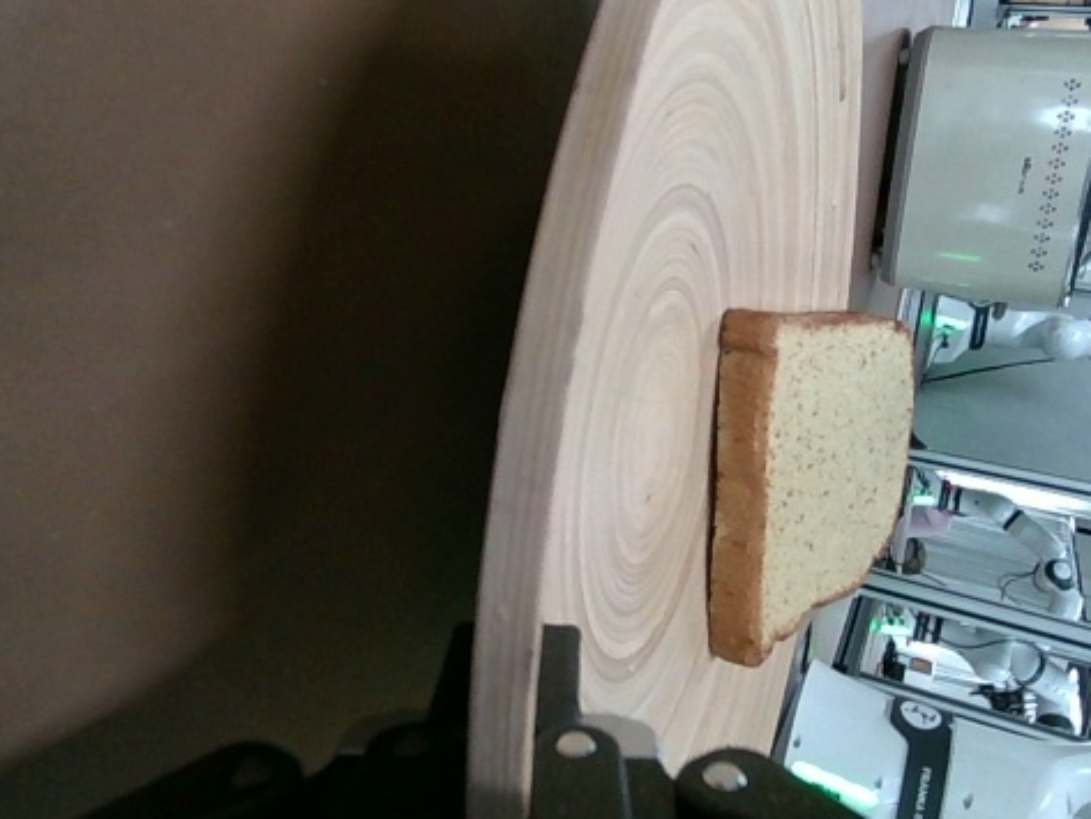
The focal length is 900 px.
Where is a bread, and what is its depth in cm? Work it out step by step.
Position in the image: (810, 386)
Edges: (806, 614), (818, 315)
Apparent span = sqrt((818 - 806)^2 + (614 - 315)^2) = 299 px
Physical span ≈ 10.5 cm
Depth = focal length * physical span / apparent span = 900 * 10.5 / 299 = 31.6 cm
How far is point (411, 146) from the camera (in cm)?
15.6
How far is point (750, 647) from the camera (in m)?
0.28
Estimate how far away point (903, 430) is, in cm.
36.5
